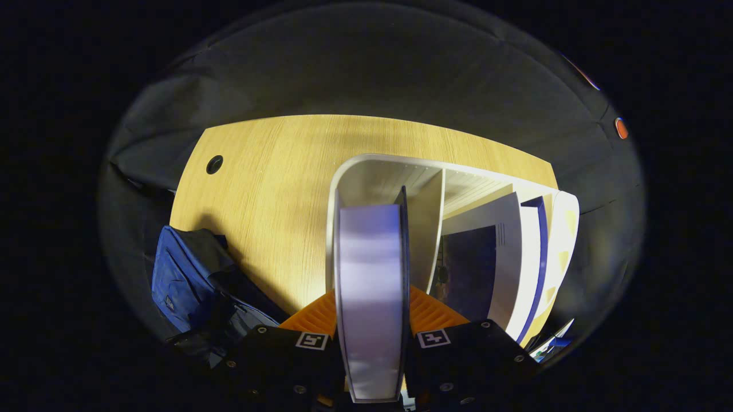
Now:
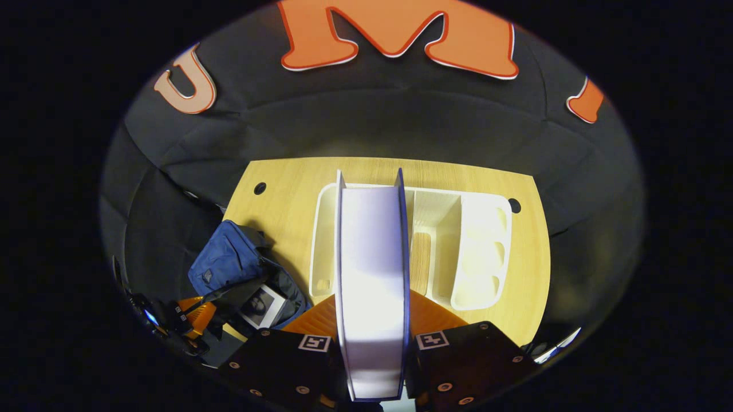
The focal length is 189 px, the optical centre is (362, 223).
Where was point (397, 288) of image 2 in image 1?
moved
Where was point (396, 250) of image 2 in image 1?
moved
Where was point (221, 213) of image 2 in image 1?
[171, 203]
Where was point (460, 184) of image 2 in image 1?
[493, 165]
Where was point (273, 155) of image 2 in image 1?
[234, 115]
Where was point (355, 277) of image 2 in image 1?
moved
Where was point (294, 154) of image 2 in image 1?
[264, 110]
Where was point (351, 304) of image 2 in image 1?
moved
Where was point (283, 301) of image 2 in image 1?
hidden
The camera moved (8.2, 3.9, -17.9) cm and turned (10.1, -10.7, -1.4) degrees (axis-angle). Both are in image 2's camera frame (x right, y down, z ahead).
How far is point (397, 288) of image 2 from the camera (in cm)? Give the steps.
Same point in image 1: it moved, so can't triangulate
Depth by eye ≈ 9.5 cm
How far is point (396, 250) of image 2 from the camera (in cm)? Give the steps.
Same point in image 1: it moved, so can't triangulate
Depth by eye ≈ 10.1 cm
